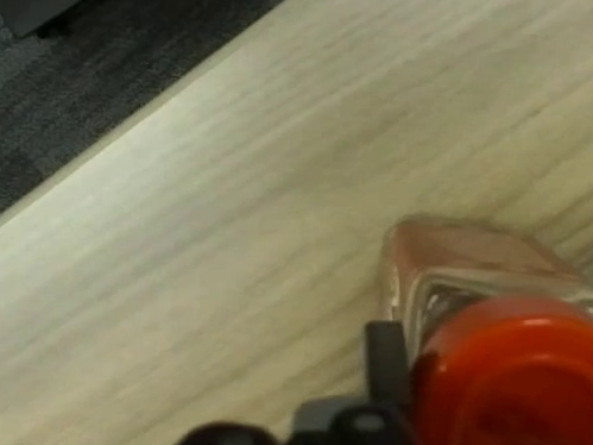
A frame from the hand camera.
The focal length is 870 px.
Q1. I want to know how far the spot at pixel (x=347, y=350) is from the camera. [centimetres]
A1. Approximately 25.4 cm.

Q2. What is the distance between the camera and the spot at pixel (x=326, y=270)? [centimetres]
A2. Approximately 25.0 cm.

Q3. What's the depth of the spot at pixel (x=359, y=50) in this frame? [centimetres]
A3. That's 24.0 cm.

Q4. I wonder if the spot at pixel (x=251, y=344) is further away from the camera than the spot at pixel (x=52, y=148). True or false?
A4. false

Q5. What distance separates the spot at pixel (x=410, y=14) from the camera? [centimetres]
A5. It's roughly 23.9 cm from the lens.

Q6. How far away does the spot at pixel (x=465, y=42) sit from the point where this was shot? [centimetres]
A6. Its depth is about 23.9 cm.

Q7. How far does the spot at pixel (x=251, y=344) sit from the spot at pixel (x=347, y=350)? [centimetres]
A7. Close to 2.8 cm.

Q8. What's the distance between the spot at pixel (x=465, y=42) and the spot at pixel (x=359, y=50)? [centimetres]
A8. About 2.9 cm.

